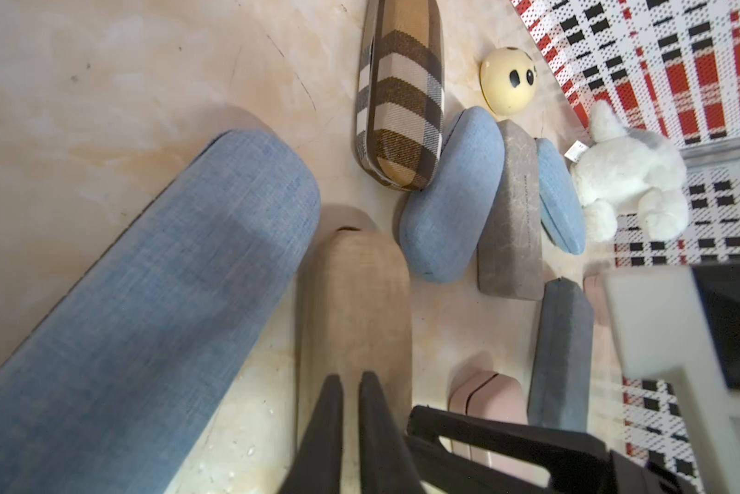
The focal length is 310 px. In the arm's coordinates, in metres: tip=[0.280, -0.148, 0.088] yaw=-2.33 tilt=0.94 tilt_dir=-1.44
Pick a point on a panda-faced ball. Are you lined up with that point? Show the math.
Panda-faced ball: at (509, 76)
Spot straight below the gripper: (248, 350)
Gap right in the image: about 0.249 m
Gap up in the image: about 0.225 m
Image right, in the arm's axes = (cos(yaw), sin(yaw)) = (cos(-2.33), sin(-2.33)) = (-0.688, -0.725)
Image up, in the arm's axes = (-sin(yaw), cos(yaw)) = (0.725, -0.688)
Move = gap right * image right + gap up * image up = 0.249 * (-0.688, -0.725) + 0.225 * (0.725, -0.688) = (-0.008, -0.335) m
Goal = tip + move = (0.280, -0.148) + (-0.008, -0.335) = (0.272, -0.483) m
Distance to move = sqrt((-0.008)^2 + (-0.335)^2) = 0.335 m
Lined up (within 0.02 m)? 0.335 >= 0.02, so no
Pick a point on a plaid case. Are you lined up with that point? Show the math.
Plaid case: at (398, 140)
Spot straight below the gripper: (248, 350)
Gap right in the image: about 0.069 m
Gap up in the image: about 0.108 m
Image right, in the arm's axes = (cos(yaw), sin(yaw)) = (cos(-2.33), sin(-2.33)) = (-0.688, -0.725)
Image up, in the arm's axes = (-sin(yaw), cos(yaw)) = (0.725, -0.688)
Move = gap right * image right + gap up * image up = 0.069 * (-0.688, -0.725) + 0.108 * (0.725, -0.688) = (0.031, -0.124) m
Goal = tip + move = (0.280, -0.148) + (0.031, -0.124) = (0.311, -0.272) m
Distance to move = sqrt(0.031^2 + (-0.124)^2) = 0.128 m
Lined up (within 0.02 m)? 0.128 >= 0.02, so no
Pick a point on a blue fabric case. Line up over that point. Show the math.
Blue fabric case: at (562, 210)
Spot straight below the gripper: (248, 350)
Gap right in the image: about 0.361 m
Gap up in the image: about 0.108 m
Image right, in the arm's axes = (cos(yaw), sin(yaw)) = (cos(-2.33), sin(-2.33)) = (-0.688, -0.725)
Image up, in the arm's axes = (-sin(yaw), cos(yaw)) = (0.725, -0.688)
Move = gap right * image right + gap up * image up = 0.361 * (-0.688, -0.725) + 0.108 * (0.725, -0.688) = (-0.170, -0.336) m
Goal = tip + move = (0.280, -0.148) + (-0.170, -0.336) = (0.110, -0.484) m
Distance to move = sqrt((-0.170)^2 + (-0.336)^2) = 0.377 m
Lined up to begin with (within 0.02 m)? 0.377 >= 0.02, so no
